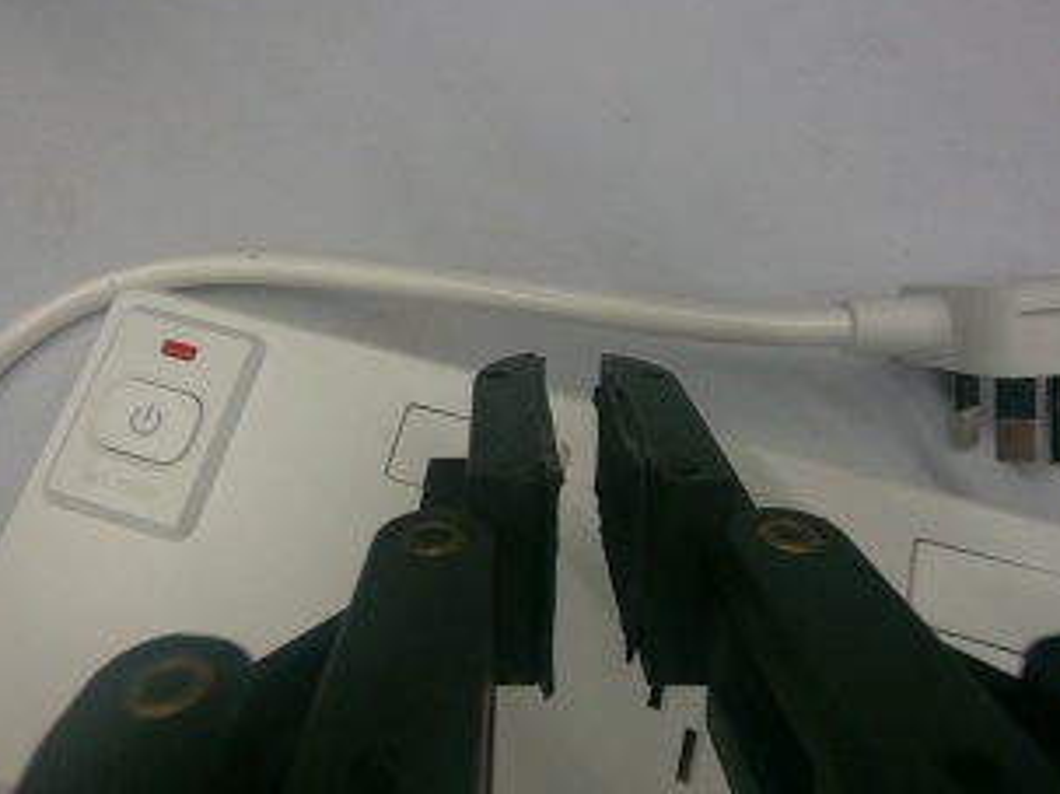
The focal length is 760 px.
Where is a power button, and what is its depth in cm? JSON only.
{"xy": [152, 414], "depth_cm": 13.6}
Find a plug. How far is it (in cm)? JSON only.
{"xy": [1019, 330], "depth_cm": 12.7}
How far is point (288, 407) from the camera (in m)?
0.14
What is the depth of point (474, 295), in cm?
15.1
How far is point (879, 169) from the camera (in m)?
0.17
